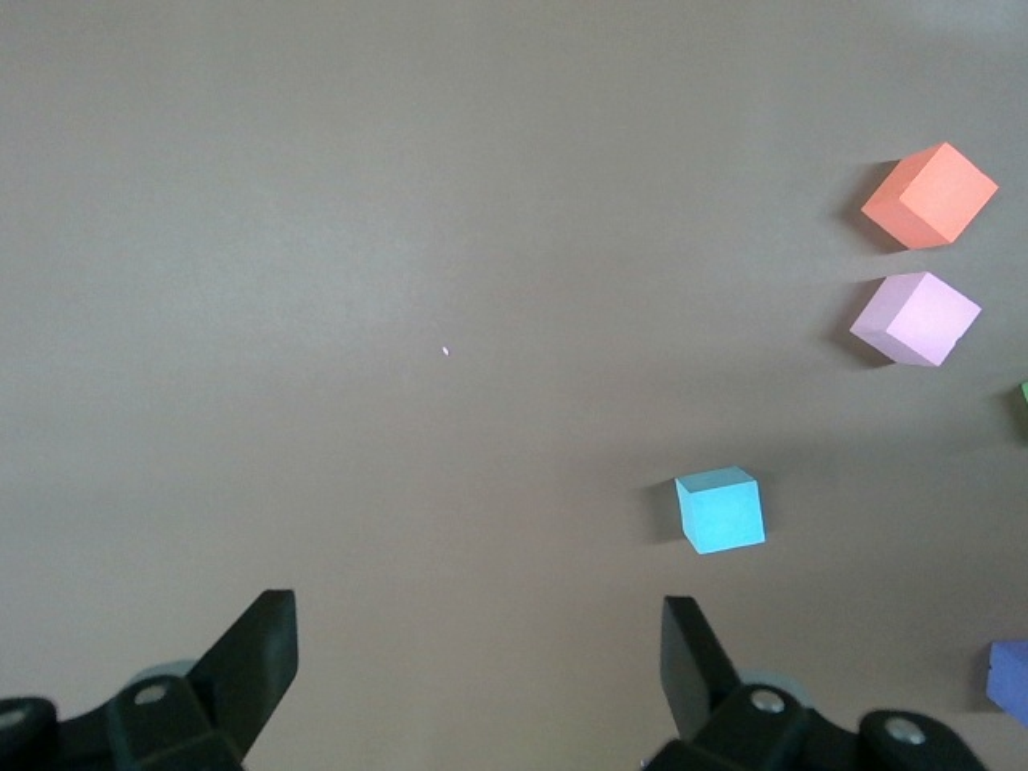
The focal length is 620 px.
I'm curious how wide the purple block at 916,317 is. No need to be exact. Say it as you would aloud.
seventy-nine millimetres
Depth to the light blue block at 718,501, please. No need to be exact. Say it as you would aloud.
five hundred sixty-one millimetres
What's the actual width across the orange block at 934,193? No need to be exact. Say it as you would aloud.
eighty millimetres
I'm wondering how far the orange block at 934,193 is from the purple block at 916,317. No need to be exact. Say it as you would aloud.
one hundred five millimetres
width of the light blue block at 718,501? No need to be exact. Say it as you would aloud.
sixty-eight millimetres
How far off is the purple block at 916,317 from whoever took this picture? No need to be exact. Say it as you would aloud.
five hundred forty millimetres
